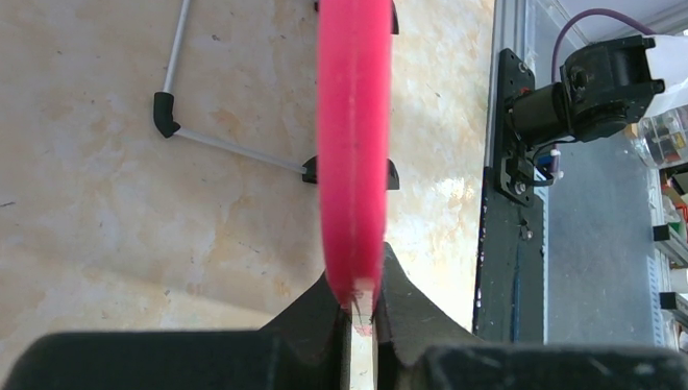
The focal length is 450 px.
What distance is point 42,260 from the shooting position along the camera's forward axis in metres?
0.22

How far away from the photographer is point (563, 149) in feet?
2.03

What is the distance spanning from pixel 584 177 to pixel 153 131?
602mm

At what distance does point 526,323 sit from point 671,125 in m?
0.59

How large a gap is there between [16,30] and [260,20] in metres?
0.15

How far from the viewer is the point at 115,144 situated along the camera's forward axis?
9.72 inches

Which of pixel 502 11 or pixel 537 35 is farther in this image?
pixel 537 35

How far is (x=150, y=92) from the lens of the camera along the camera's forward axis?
10.43 inches

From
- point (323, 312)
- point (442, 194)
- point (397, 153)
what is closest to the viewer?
point (323, 312)

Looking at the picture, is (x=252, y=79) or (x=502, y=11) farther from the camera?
(x=502, y=11)

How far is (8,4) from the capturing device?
0.750 ft

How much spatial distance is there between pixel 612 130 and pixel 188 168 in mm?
408

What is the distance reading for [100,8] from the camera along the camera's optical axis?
25.6cm

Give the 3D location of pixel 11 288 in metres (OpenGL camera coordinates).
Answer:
(-0.149, -0.042, -0.206)

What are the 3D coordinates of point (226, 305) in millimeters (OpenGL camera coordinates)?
(-69, -65, -268)

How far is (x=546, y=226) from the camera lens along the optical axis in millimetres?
539

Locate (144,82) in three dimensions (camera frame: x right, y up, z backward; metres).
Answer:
(-0.115, 0.065, -0.264)

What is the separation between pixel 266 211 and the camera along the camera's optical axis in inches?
11.73

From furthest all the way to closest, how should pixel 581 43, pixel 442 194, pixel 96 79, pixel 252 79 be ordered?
pixel 581 43, pixel 442 194, pixel 252 79, pixel 96 79

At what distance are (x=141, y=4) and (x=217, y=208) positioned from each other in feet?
0.42

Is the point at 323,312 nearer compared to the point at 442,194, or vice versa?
the point at 323,312

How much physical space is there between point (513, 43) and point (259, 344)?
25.21 inches

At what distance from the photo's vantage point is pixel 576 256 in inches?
22.80
